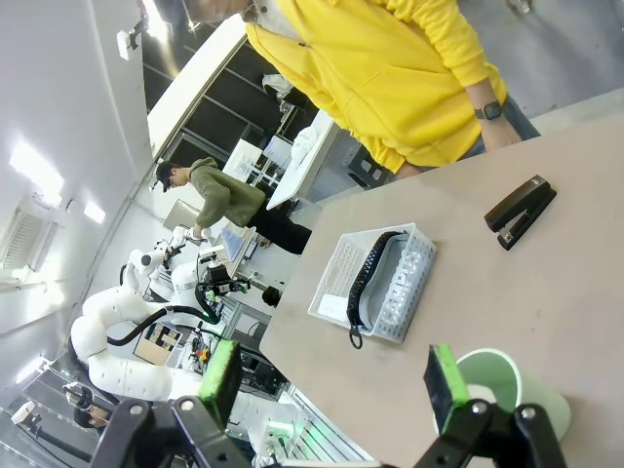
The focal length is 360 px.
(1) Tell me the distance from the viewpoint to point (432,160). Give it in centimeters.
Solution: 81.9 centimeters
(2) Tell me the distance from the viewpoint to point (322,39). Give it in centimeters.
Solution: 64.6 centimeters
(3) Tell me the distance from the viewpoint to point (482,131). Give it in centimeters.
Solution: 65.4 centimeters
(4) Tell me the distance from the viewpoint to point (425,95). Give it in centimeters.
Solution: 66.2 centimeters
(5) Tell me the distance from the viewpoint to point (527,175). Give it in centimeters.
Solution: 50.5 centimeters
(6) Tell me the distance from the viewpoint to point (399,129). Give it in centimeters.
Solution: 73.7 centimeters
